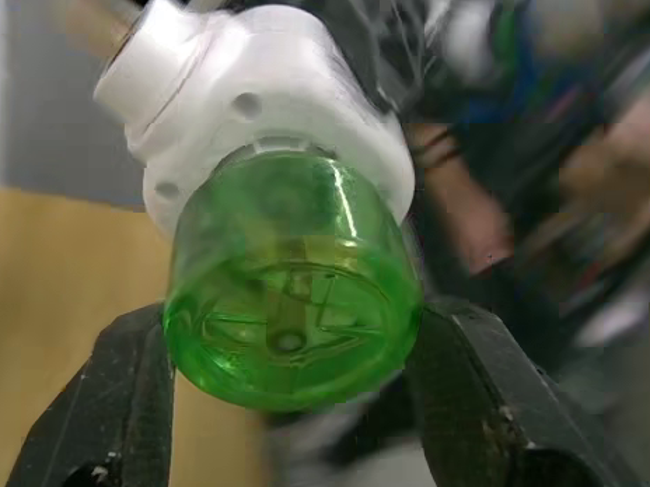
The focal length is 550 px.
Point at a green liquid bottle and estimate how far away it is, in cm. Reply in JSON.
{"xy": [296, 297], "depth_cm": 8.9}
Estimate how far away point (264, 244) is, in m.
0.084
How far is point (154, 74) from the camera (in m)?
0.108
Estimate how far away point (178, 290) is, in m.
0.089
